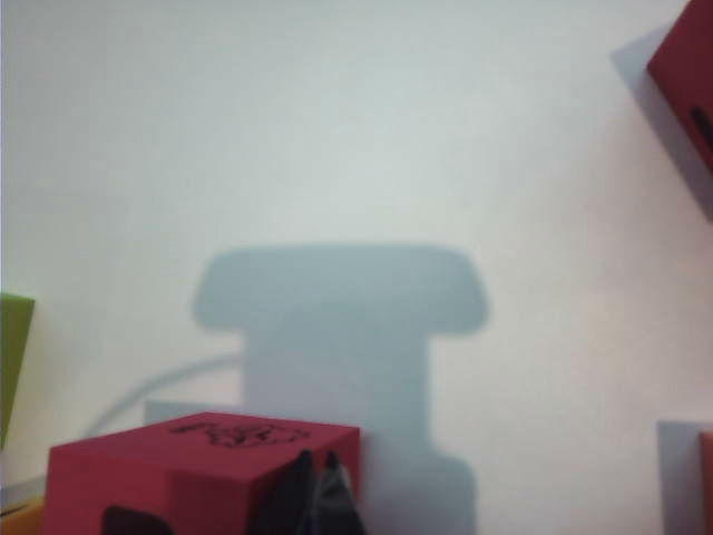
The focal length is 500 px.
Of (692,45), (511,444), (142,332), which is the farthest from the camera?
(142,332)

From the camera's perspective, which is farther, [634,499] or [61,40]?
[61,40]

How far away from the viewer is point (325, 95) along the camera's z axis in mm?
155

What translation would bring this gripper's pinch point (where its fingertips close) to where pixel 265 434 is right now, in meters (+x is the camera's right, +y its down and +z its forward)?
(-0.016, 0.003, 0.031)

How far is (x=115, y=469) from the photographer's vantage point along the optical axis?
0.095 metres

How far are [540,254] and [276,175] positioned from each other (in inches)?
3.18

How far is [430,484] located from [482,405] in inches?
1.01

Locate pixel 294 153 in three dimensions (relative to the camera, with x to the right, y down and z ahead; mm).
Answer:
(-22, -35, 155)

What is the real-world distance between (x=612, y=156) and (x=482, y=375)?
0.067 m

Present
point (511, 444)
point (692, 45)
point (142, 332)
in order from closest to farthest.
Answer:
point (692, 45) < point (511, 444) < point (142, 332)

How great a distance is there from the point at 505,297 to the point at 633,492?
0.057 metres

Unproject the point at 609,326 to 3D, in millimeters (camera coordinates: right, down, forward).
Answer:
(63, 15, 130)

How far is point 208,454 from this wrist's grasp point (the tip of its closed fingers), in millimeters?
24

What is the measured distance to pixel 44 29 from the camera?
0.598 feet

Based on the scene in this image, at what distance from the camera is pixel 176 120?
0.166 meters

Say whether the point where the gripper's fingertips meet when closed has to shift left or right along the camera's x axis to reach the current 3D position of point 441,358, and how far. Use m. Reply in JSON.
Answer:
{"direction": "right", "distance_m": 0.030}

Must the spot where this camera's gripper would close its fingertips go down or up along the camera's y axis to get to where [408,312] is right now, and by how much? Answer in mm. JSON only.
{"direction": "up", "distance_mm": 26}

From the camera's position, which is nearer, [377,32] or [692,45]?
[692,45]

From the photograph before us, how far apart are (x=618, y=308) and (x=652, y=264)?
0.045 ft

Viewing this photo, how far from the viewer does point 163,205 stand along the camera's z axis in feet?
0.537

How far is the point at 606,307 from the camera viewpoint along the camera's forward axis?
0.430ft

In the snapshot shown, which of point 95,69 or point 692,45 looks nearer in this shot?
point 692,45

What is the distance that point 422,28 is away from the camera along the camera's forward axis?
0.491 feet

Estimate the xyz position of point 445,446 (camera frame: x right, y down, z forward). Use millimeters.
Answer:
(21, 48, 137)

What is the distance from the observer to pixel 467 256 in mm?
140

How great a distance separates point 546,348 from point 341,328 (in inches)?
2.21

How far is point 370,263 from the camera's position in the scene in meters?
0.146
